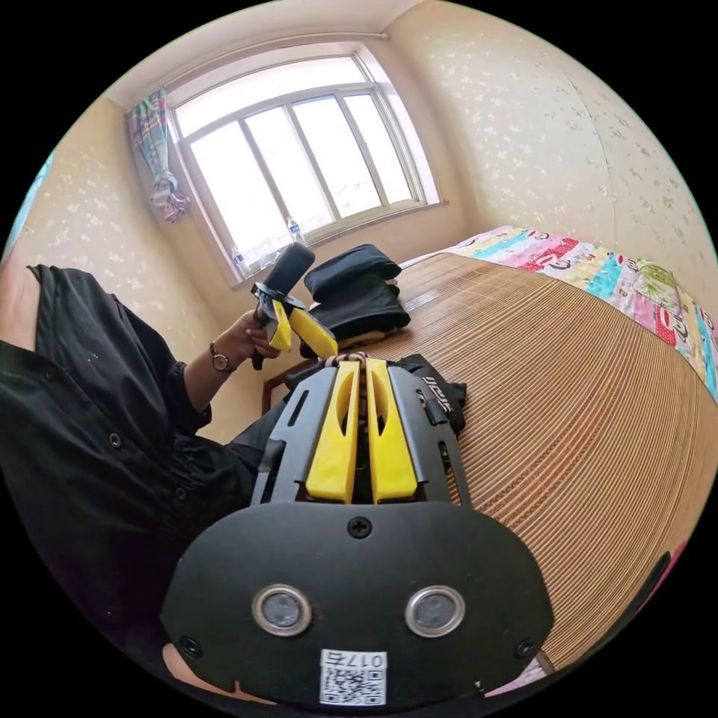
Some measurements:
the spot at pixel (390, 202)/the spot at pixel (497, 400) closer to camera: the spot at pixel (497, 400)
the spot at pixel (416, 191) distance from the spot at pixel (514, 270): 5.7 feet
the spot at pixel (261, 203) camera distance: 4.8 feet
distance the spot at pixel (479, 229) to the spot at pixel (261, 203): 7.4 feet
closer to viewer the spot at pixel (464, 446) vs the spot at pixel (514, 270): the spot at pixel (464, 446)
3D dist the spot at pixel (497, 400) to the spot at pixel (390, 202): 7.7 feet
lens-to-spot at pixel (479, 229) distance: 5.9 feet
